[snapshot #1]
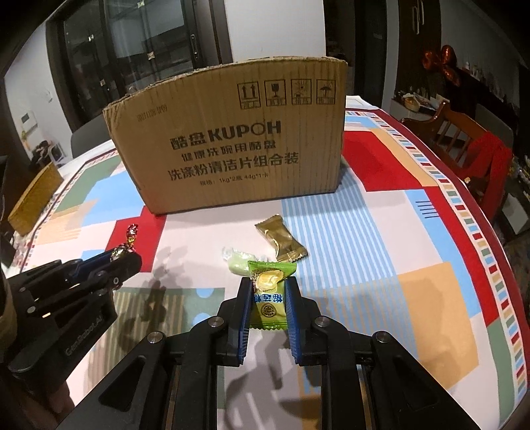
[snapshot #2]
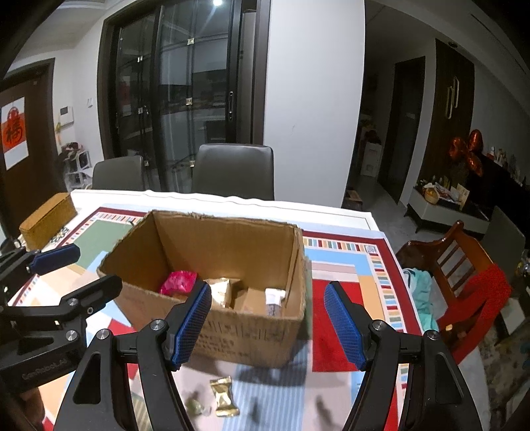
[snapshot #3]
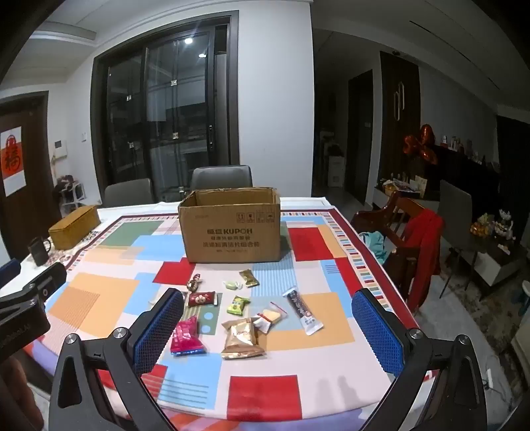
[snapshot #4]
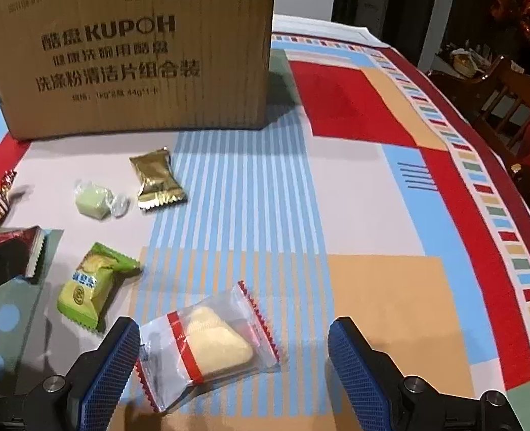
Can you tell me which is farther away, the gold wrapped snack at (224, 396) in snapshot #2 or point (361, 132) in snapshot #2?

point (361, 132) in snapshot #2

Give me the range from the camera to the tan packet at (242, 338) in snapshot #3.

approx. 10.7 inches

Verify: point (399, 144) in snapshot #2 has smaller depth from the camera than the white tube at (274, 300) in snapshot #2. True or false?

false

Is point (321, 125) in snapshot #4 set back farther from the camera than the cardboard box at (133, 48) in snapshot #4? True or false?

true

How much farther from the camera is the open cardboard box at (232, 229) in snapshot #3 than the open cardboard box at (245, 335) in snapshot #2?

10.8 inches

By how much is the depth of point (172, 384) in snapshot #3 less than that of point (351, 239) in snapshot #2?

11.2 inches

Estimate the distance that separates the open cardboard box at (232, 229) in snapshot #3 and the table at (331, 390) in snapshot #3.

approx. 14.6 inches

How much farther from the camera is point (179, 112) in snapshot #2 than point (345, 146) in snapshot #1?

38.1 inches

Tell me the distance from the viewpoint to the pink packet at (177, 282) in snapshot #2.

approx. 11.9 inches

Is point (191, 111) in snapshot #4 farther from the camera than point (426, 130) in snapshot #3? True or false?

false

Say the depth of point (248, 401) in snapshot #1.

approx. 4.3 inches

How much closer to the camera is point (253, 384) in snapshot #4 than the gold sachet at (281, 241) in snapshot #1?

2.6 inches

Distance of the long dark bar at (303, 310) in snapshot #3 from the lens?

approx. 13.5 inches

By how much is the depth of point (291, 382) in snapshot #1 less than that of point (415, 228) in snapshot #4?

3.0 inches

